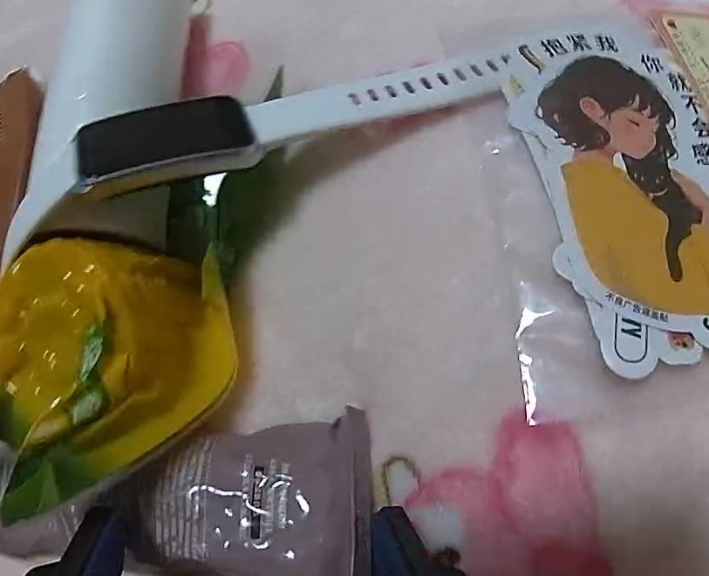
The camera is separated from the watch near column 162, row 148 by 114mm.
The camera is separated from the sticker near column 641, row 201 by 110mm.
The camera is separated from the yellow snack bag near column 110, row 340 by 104mm.
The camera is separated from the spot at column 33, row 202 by 115mm.
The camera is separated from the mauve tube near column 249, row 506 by 102mm.
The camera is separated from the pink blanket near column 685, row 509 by 86mm.
